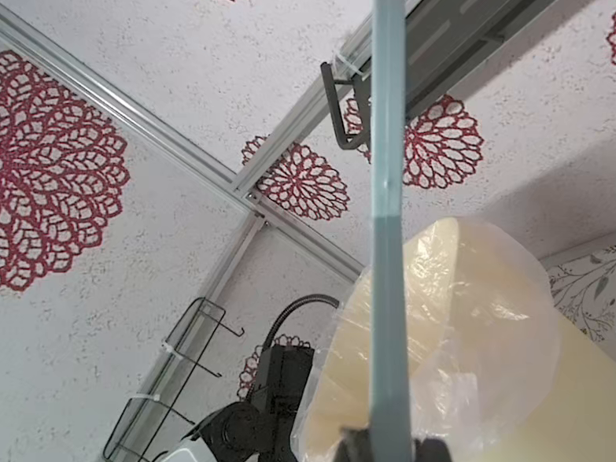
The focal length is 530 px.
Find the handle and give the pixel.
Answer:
(389, 282)

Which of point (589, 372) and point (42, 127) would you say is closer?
point (589, 372)

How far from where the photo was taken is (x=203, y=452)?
1.964 ft

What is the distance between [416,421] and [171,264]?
0.67m

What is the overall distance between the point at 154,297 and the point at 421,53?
0.61 m

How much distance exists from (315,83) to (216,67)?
174 millimetres

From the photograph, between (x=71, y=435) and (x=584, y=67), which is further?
(x=71, y=435)

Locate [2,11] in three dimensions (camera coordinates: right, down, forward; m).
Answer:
(-0.494, -0.345, 0.937)

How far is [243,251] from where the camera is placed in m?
1.01

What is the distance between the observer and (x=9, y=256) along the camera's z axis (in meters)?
0.88

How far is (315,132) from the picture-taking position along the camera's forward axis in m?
0.83

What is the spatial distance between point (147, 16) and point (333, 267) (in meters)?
0.55

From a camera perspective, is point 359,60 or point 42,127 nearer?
point 359,60

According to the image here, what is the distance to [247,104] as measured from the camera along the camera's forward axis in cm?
84.2

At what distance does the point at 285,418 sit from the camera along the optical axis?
65.3 cm

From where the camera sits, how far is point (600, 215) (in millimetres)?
685

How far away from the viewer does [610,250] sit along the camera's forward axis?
25.69 inches

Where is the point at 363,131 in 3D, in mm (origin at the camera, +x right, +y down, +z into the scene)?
(69, -112, 621)
